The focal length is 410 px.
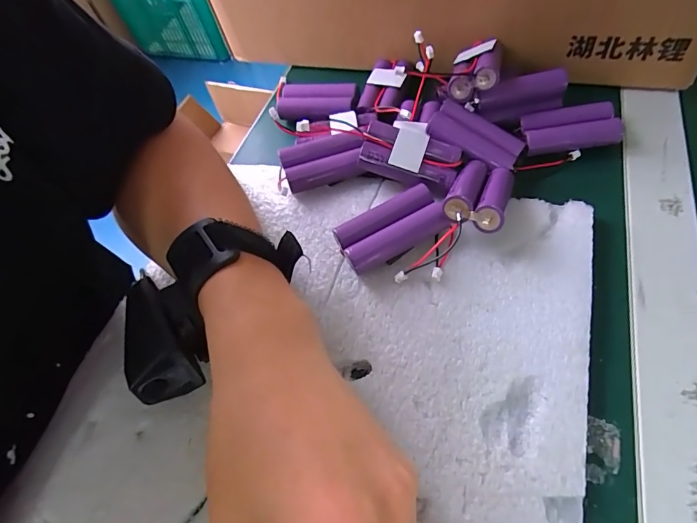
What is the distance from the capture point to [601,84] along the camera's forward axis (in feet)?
1.059

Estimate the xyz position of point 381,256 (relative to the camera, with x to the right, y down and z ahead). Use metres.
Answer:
(0.021, -0.003, 0.252)

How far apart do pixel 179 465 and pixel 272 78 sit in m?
1.619

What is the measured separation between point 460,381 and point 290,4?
0.330m

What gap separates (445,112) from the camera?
291 mm

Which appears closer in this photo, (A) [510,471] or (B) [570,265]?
(A) [510,471]

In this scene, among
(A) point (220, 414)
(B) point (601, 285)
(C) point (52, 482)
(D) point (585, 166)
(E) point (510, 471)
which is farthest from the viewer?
(D) point (585, 166)

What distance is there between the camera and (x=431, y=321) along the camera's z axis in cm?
23.0

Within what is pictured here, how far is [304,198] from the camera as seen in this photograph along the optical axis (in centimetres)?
29.8

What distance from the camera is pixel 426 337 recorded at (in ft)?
0.742

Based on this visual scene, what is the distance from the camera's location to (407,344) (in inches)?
8.92

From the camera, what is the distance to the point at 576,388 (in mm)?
195

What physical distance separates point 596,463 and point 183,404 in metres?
0.210

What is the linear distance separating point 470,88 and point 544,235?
0.397 ft

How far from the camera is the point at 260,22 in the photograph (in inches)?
14.91

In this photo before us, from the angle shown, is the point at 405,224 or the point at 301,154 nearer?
the point at 405,224

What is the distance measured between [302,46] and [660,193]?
1.046 feet

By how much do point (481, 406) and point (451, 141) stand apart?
17.5 cm

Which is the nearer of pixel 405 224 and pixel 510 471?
pixel 510 471

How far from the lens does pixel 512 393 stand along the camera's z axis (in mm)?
203

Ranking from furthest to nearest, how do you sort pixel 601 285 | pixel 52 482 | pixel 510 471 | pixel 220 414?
pixel 601 285 → pixel 52 482 → pixel 510 471 → pixel 220 414

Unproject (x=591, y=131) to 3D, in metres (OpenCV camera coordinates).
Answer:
(0.175, -0.093, 0.284)

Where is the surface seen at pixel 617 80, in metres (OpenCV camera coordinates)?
(0.217, -0.146, 0.316)
